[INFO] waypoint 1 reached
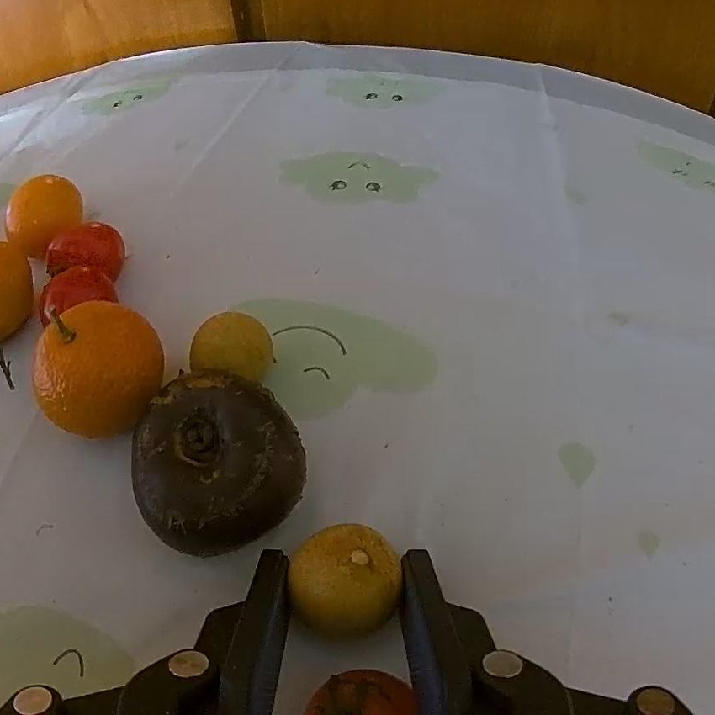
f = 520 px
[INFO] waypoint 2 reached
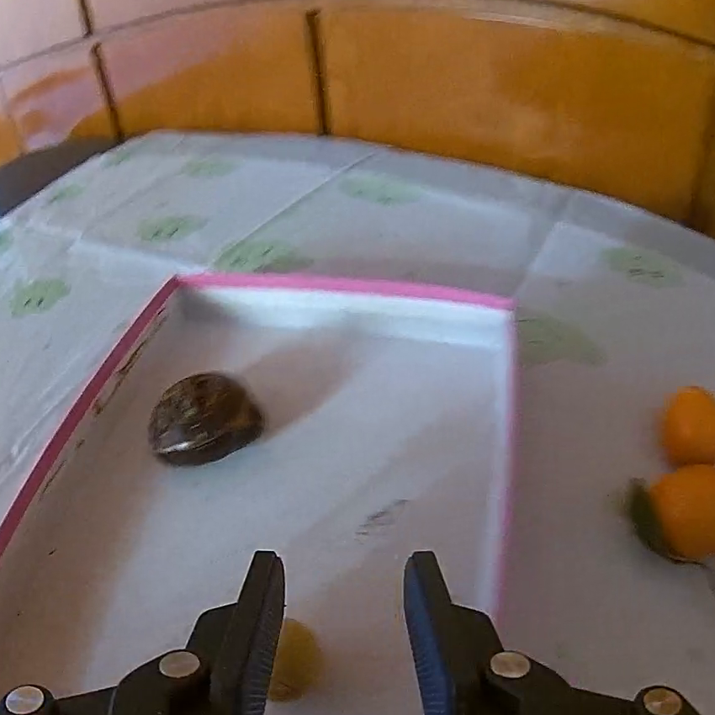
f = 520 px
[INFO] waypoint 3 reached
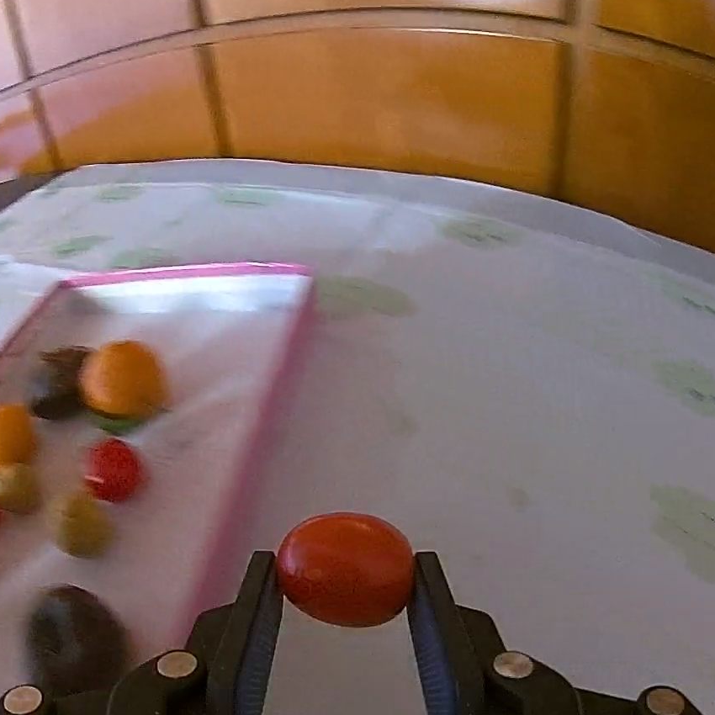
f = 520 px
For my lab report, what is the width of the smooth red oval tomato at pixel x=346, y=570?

30 mm

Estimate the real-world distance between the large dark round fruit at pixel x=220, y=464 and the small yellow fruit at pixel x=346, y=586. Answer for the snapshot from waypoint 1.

39 mm

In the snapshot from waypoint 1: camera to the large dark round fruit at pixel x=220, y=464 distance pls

115 mm

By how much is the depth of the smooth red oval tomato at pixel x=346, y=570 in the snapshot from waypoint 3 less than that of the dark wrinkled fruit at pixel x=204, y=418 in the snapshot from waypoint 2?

105 mm

